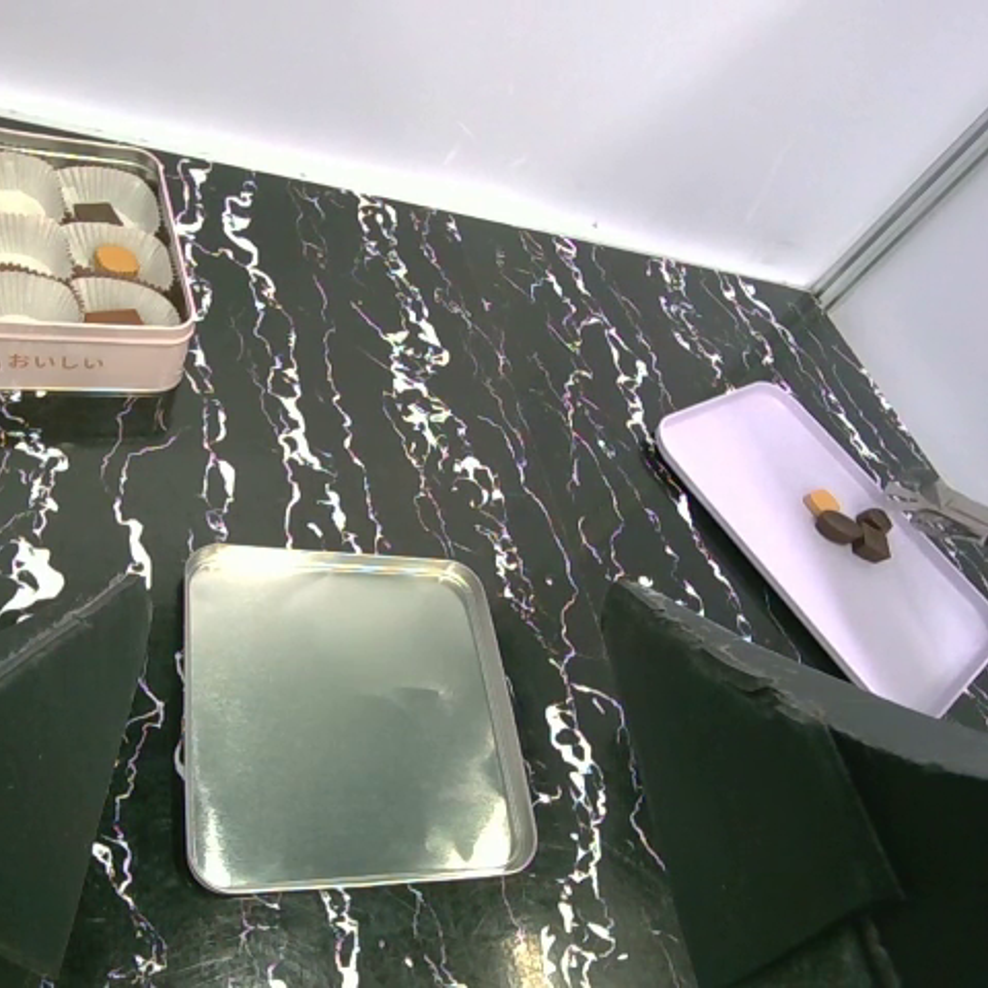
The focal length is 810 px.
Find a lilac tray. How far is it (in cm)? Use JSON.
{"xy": [906, 626], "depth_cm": 65.8}
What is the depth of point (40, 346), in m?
0.459
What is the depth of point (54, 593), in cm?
41.8
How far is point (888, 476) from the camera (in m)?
0.794
